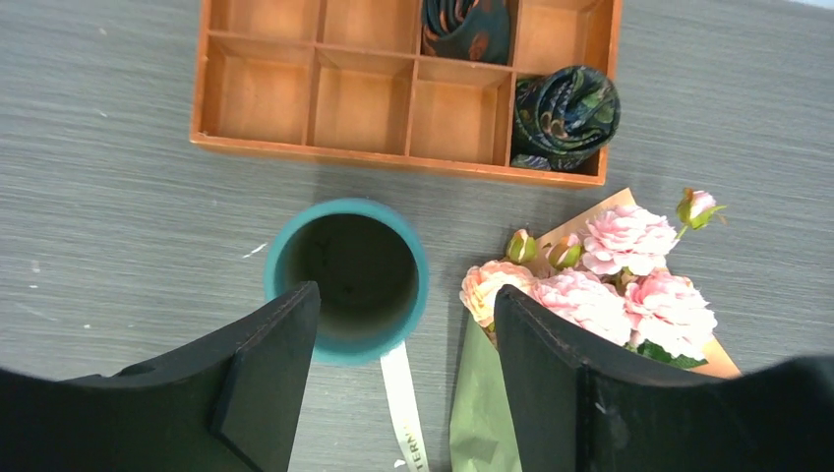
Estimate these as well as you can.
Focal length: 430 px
Does the green paper located at (x=482, y=433) appear to the left or to the right of the orange wooden compartment tray located at (x=320, y=90) in the frame? Right
Considering only the image's vertical axis, to reach the green paper located at (x=482, y=433), which way does the orange wooden compartment tray located at (x=320, y=90) need to move? Down
